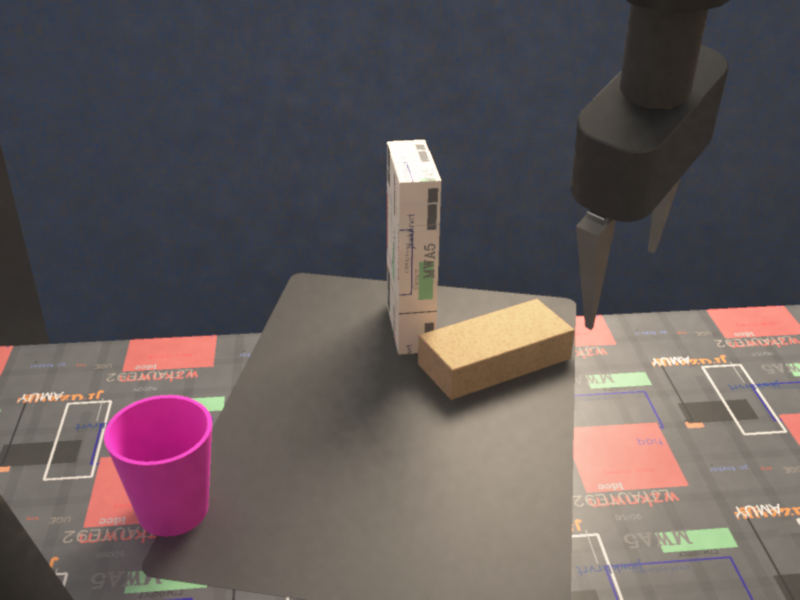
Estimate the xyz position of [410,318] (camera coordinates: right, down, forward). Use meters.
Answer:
(0.010, 0.017, 0.845)

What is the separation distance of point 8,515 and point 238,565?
0.523 m

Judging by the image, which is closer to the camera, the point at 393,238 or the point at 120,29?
the point at 393,238

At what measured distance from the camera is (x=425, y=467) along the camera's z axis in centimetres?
73.8

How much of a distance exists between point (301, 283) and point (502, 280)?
0.416 m

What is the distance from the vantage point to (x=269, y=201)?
1201 millimetres

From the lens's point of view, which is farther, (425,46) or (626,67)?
(425,46)

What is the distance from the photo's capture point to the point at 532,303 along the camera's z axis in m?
0.880

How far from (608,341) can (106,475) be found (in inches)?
18.62

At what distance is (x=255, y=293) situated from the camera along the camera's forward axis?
1275 mm

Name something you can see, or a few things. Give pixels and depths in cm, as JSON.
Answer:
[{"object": "box", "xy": [494, 348], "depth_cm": 81.8}]

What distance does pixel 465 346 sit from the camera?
820 mm

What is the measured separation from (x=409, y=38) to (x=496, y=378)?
0.481 metres

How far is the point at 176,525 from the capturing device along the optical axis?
26.35 inches

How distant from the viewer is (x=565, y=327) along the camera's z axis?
0.846 m

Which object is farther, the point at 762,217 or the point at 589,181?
the point at 762,217

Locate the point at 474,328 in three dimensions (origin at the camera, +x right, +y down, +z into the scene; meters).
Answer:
(0.069, 0.026, 0.844)

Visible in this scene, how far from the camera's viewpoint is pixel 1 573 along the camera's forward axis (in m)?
0.145
